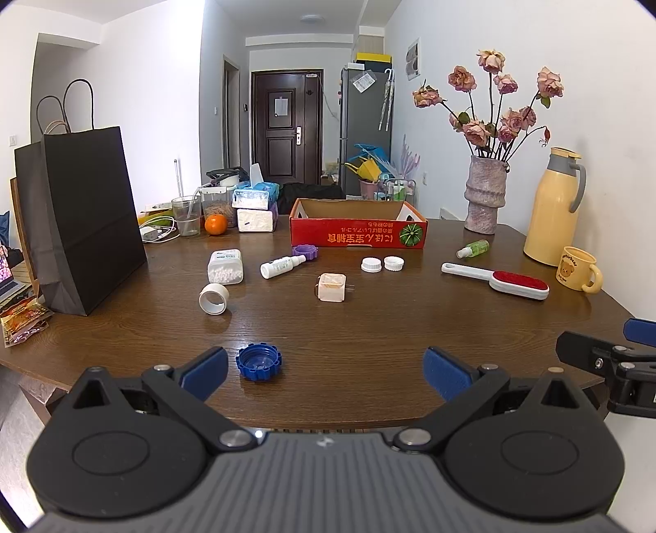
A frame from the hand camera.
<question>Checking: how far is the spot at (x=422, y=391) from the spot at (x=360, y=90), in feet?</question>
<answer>Around 10.7 ft.</answer>
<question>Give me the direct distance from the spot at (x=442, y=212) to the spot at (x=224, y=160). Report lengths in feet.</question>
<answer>They're about 9.3 ft apart.</answer>
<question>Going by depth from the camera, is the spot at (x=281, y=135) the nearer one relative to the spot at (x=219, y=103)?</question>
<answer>No.</answer>
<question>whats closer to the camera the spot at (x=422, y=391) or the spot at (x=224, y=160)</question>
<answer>Should be the spot at (x=422, y=391).</answer>
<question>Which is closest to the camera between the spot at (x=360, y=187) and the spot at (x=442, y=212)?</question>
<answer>The spot at (x=442, y=212) is in front.</answer>
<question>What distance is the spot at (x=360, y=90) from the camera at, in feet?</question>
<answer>Looks like 9.2 ft.</answer>
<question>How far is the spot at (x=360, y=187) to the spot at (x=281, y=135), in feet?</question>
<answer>About 7.0 ft apart.</answer>
